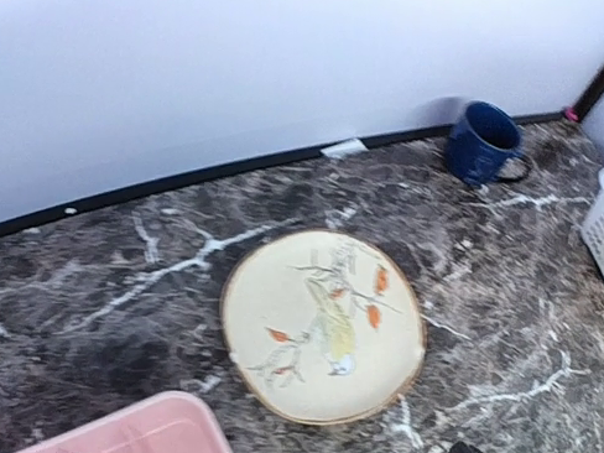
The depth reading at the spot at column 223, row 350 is 39.2 cm.
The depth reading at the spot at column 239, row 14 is 36.6 cm.
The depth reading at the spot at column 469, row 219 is 53.2 cm.
